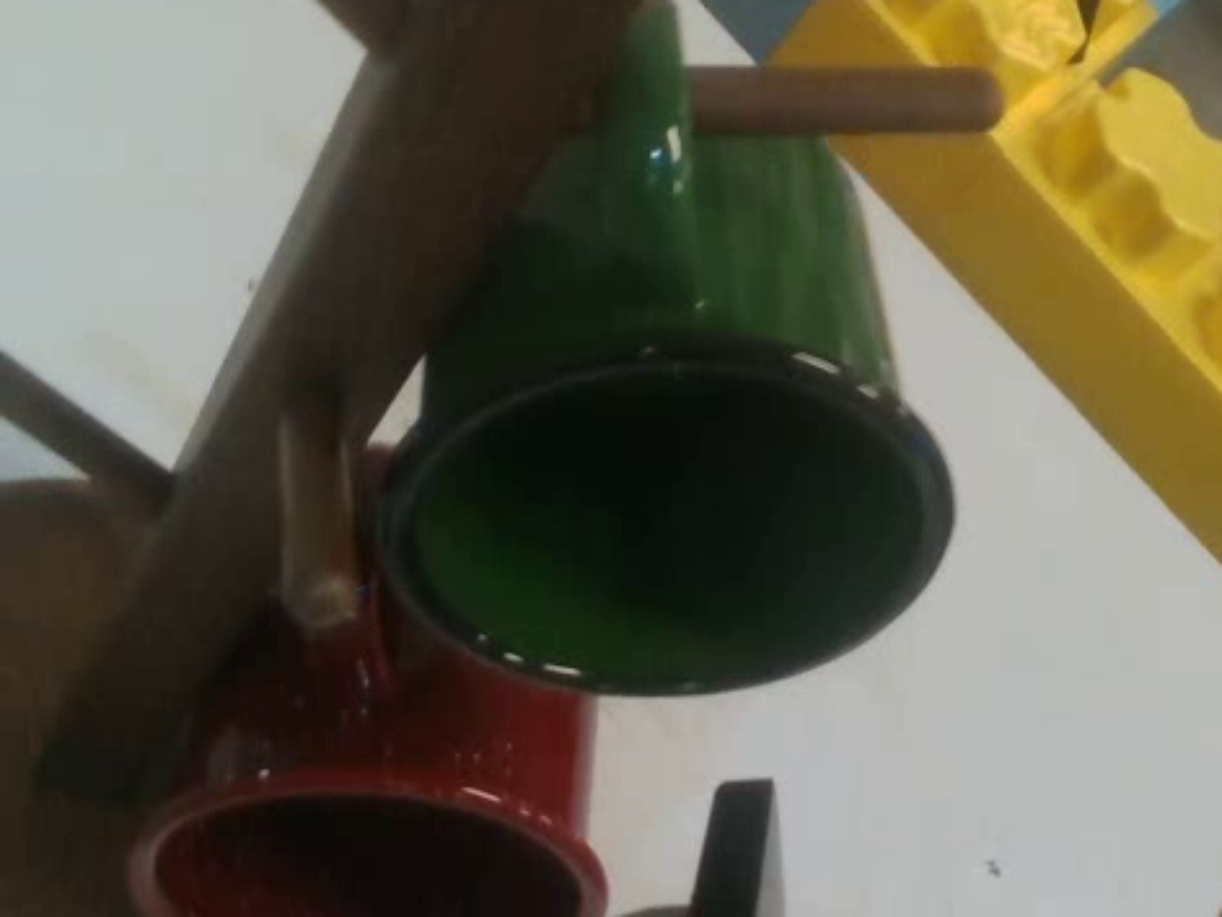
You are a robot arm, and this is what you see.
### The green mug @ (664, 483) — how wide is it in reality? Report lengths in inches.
Roughly 3 inches.

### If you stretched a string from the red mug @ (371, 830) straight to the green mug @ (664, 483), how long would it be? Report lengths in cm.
Roughly 16 centimeters.

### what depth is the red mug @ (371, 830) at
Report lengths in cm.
Roughly 39 centimeters.

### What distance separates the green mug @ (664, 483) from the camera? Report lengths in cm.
Roughly 29 centimeters.

